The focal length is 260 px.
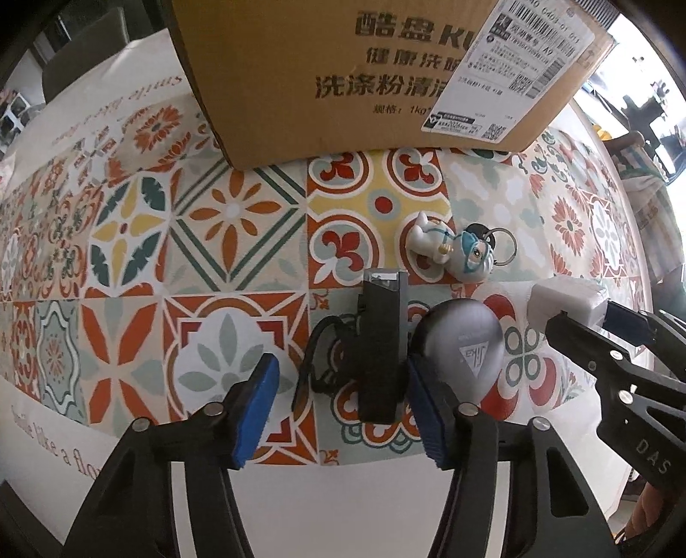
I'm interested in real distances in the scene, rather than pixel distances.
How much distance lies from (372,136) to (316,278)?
9.1 centimetres

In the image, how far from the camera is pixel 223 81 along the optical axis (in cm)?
7.5

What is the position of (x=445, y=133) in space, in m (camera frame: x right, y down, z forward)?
(0.068, -0.103, 0.139)

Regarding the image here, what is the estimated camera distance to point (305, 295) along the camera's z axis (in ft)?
0.46

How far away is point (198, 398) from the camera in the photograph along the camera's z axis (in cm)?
12.5

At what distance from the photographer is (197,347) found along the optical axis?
0.13 metres

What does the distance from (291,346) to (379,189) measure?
0.11 metres

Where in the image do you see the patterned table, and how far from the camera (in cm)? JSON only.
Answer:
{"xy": [129, 258], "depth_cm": 13.5}

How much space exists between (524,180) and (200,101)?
234 mm

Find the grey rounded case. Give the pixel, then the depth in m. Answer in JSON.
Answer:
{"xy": [463, 348], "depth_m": 0.113}

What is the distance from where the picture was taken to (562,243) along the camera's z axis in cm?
16.2

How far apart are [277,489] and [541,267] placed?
0.766 ft

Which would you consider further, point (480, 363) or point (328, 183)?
point (328, 183)

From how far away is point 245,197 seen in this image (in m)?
0.15

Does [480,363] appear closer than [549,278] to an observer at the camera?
Yes

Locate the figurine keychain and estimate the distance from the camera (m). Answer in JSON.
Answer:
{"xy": [455, 253], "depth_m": 0.128}

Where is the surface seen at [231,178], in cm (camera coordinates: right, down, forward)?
(-7.0, -7.3, 14.9)

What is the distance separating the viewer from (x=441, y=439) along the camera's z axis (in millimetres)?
65

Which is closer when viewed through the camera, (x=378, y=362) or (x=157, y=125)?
(x=378, y=362)

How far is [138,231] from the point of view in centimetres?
13.8
